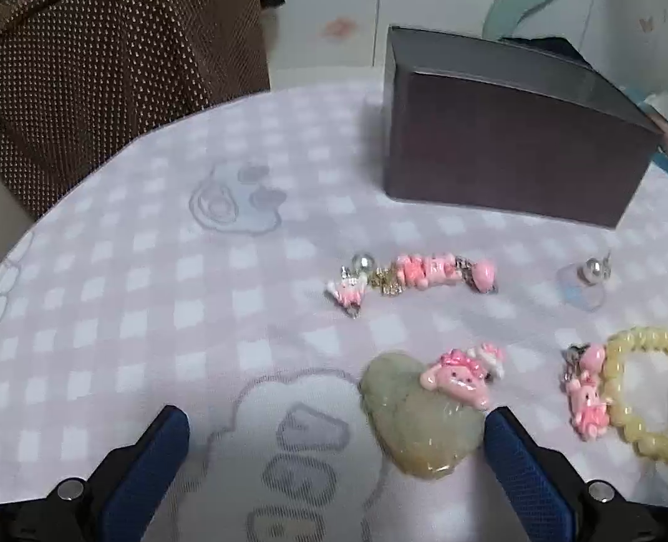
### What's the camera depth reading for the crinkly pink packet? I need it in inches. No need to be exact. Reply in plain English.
There isn't a crinkly pink packet in this view.

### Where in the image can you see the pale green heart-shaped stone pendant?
(421,425)

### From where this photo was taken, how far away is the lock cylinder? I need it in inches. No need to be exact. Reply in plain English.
I don't see the lock cylinder anywhere in the frame.

